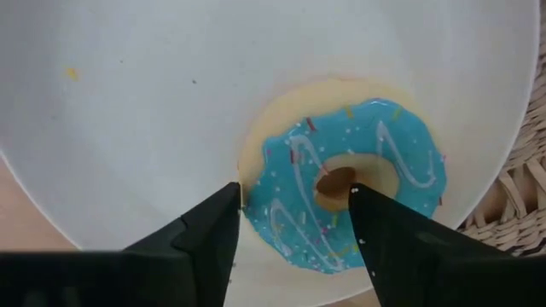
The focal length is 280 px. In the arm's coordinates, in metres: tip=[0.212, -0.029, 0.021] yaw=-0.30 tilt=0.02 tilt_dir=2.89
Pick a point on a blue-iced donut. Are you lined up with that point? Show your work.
Blue-iced donut: at (346, 192)
Where the gripper would land: (299, 199)
Offset right in the image ≈ 0.019 m
Offset up in the image ≈ 0.004 m
Image right, in the arm's axes = (cos(yaw), sin(yaw)) = (cos(-0.30), sin(-0.30)) = (0.955, -0.296)
Image up, in the arm's axes = (-sin(yaw), cos(yaw)) = (0.296, 0.955)
Move = offset right × image right + offset up × image up = 0.019 × (0.955, -0.296) + 0.004 × (0.296, 0.955) = (0.019, -0.002) m
Goal = tip + move = (0.212, -0.029) + (0.019, -0.002) = (0.231, -0.031) m
Length of the move = √(0.019² + (-0.002)²) = 0.019 m
Lined up (within 0.02 m)? 0.019 < 0.02, so yes
